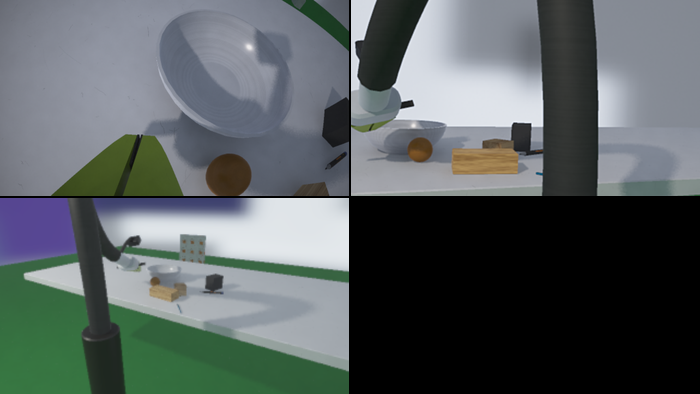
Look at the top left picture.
Compared with the jaws, the pen is off to the right.
Measured along the approach axis, the fingertips are short of the pen by 35 mm.
The scene depth at the block at 336,123 is 195 mm.
The lateral shift required before the jaws line up with the block at 336,123 is 281 mm to the right.
